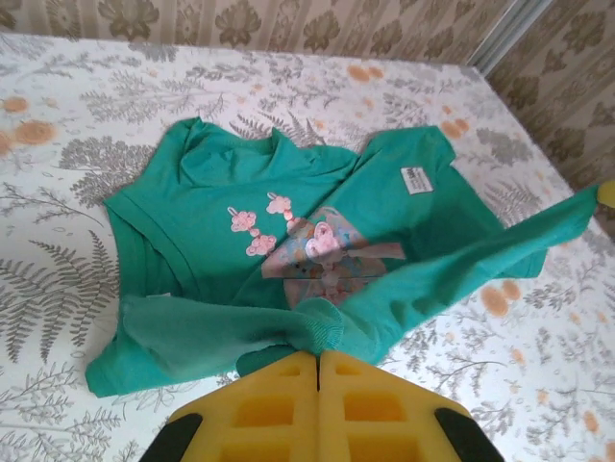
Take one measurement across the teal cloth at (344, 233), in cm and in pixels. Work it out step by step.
True size ≈ 41.8 cm
Edge pixels: (120, 261), (594, 203)
Apparent size = sqrt((594 - 120)^2 + (261 - 203)^2) = 478 px
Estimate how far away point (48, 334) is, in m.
0.276
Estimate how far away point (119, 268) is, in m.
0.318
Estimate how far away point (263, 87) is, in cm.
50.9
